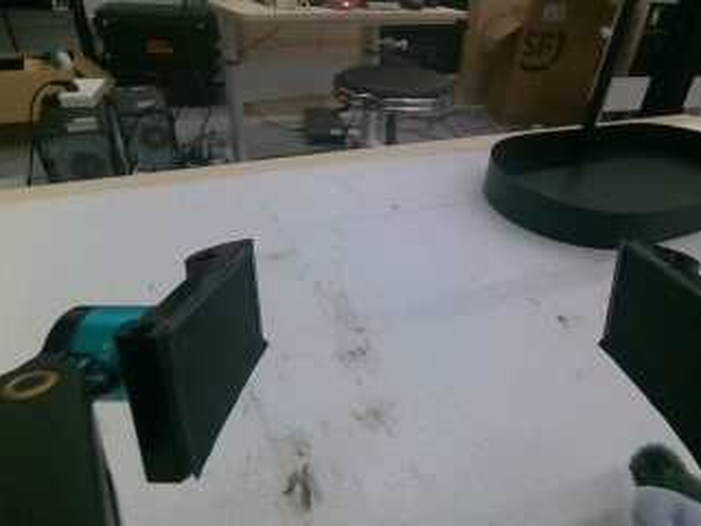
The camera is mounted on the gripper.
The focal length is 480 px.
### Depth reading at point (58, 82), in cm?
Around 160.6 cm.

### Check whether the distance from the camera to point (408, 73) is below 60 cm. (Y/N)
N.

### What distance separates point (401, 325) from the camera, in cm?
Around 25.4 cm.

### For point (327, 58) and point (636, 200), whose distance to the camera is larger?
That's point (327, 58).

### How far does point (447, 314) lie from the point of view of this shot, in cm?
I'd say 26.2 cm.

